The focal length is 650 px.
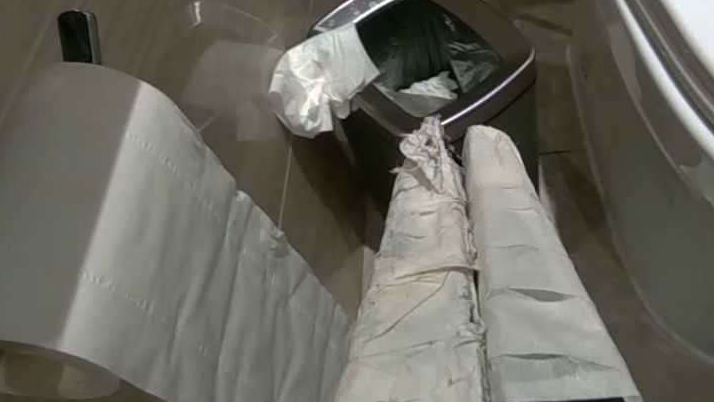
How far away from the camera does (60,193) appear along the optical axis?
0.20m

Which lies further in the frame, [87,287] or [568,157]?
[568,157]

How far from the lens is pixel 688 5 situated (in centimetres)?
38.8

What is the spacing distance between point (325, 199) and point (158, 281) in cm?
51.7

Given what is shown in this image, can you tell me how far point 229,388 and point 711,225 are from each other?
1.153ft

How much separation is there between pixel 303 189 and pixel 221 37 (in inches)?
8.27

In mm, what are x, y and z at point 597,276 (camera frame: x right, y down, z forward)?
(299, 94, 775)

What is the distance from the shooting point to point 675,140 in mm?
408

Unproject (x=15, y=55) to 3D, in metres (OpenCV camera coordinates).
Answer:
(-0.152, -0.065, 0.292)

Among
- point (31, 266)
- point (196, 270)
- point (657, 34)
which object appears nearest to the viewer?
point (31, 266)

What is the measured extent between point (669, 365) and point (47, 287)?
0.67m

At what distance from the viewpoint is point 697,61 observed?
14.66 inches

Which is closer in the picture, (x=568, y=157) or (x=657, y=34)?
(x=657, y=34)

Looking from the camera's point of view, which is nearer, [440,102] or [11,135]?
[11,135]

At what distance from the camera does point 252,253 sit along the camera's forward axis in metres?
0.29

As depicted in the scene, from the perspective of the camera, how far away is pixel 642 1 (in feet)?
1.40

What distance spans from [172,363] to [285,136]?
43.2cm

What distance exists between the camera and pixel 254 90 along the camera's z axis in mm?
569

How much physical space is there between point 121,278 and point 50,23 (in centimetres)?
17.5

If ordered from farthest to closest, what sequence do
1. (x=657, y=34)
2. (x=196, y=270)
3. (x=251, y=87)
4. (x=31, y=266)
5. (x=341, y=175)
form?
(x=341, y=175) > (x=251, y=87) > (x=657, y=34) > (x=196, y=270) > (x=31, y=266)

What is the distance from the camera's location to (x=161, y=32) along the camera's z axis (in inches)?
16.38

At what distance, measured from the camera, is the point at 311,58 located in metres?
0.65

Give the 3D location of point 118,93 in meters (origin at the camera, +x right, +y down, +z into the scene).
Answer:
(-0.081, -0.037, 0.222)
